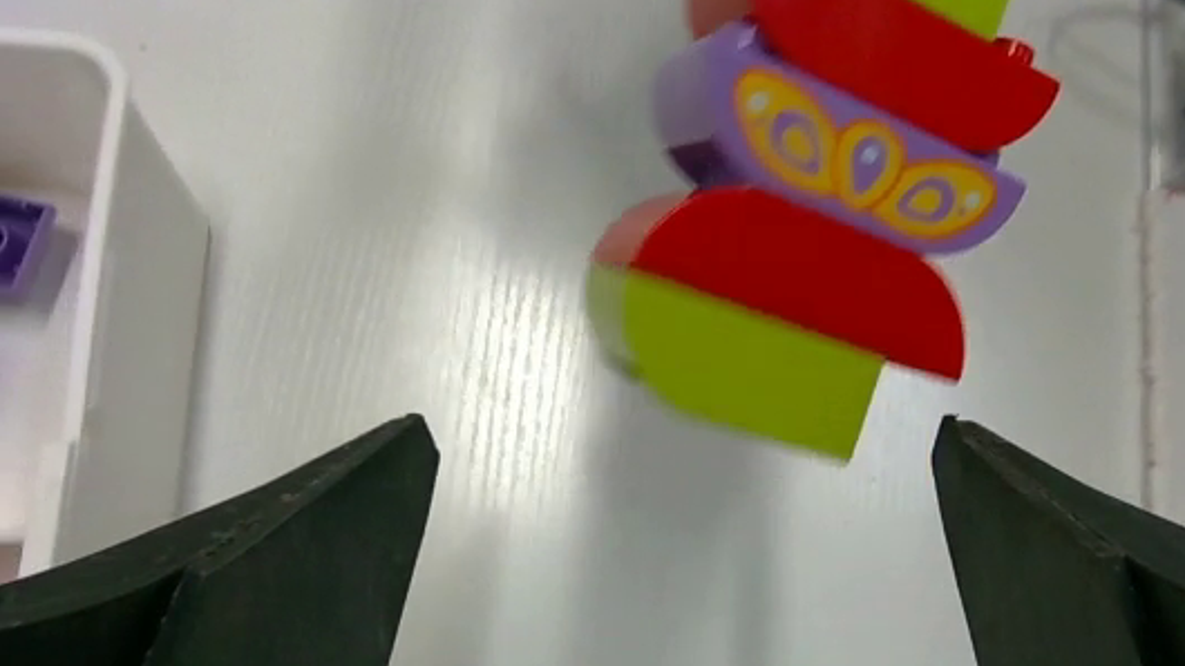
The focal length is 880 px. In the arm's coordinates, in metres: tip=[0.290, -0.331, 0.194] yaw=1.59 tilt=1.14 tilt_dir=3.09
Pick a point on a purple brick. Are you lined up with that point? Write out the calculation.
Purple brick: at (14, 233)
Spot straight below the gripper: (679, 442)
Offset right in the picture ≈ -0.204 m
Offset up in the picture ≈ 0.087 m
Picture right, in the arm's axes = (cos(yaw), sin(yaw)) = (cos(1.59), sin(1.59)) = (-0.019, 1.000)
Picture up, in the arm's axes = (-sin(yaw), cos(yaw)) = (-1.000, -0.019)
Move = offset right × picture right + offset up × picture up = -0.204 × (-0.019, 1.000) + 0.087 × (-1.000, -0.019) = (-0.083, -0.206) m
Goal = tip + move = (0.290, -0.331) + (-0.083, -0.206) = (0.207, -0.537) m
Distance to move = √((-0.083)² + (-0.206)²) = 0.222 m
Lined up (within 0.02 m)? 0.222 ≥ 0.02, so no
